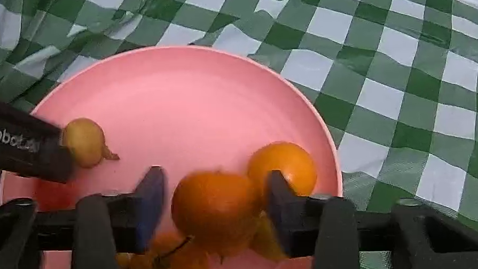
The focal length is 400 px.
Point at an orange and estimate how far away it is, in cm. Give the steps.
Location: (213, 207)
Edges: (171, 200), (256, 222)
Apparent size = sqrt((256 - 171)^2 + (222 - 200)^2) = 88 px
True size: about 2.9 cm
Distance = focal length * true size / apparent size = 400 * 2.9 / 88 = 13.2 cm
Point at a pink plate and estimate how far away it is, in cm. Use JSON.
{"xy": [183, 110], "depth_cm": 26.8}
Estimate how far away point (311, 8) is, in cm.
34.4
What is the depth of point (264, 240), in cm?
19.1
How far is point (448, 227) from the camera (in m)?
0.07
